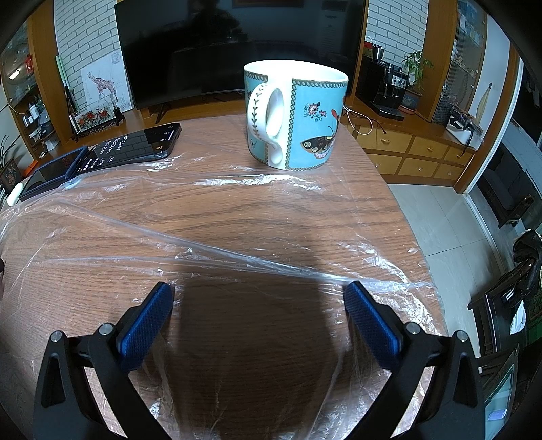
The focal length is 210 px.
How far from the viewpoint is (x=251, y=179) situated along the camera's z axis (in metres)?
0.17

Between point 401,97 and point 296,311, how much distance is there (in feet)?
4.78

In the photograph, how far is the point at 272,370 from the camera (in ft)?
0.29

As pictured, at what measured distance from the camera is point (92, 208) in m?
0.15

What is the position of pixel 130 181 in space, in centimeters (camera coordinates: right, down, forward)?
(-12.5, -4.5, 17.0)

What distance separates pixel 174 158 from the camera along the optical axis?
0.19 metres

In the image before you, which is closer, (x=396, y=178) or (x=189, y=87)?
(x=189, y=87)

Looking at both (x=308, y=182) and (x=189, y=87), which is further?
(x=189, y=87)

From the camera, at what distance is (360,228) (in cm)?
13.8

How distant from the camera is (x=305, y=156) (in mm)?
163

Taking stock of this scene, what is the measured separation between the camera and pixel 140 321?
0.232ft

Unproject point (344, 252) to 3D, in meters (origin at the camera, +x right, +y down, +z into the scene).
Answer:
(0.054, 0.016, 0.128)

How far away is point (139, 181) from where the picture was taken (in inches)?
6.68

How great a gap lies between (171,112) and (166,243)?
44.70 inches

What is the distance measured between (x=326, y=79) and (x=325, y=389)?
18.8 cm

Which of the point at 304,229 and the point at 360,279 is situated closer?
the point at 360,279

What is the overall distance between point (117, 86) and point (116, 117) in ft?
1.07
